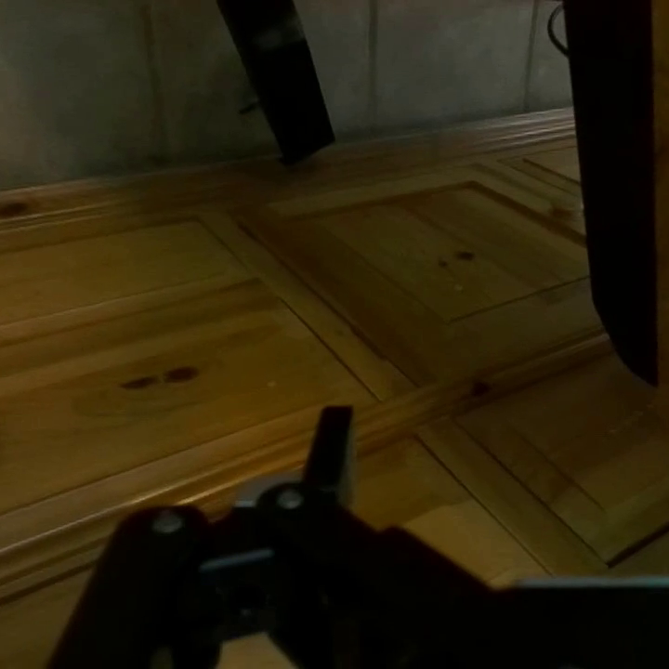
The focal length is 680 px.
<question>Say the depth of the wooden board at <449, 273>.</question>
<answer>About 69.8 cm.</answer>
